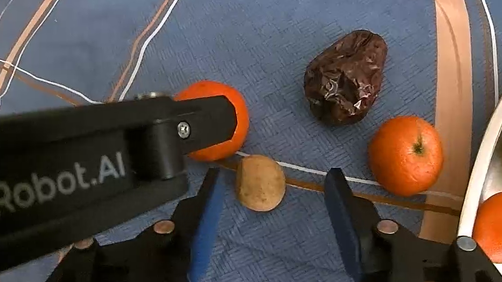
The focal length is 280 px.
1. Rotate the picture 270 degrees clockwise. Does the small brown fruit seen at (259, 175) end up above or below the dark wrinkled fruit seen at (341, 82)?
below
2. Reading the image from its left edge, does the small brown fruit seen at (259, 175) come later than the dark wrinkled fruit seen at (341, 82)?
no
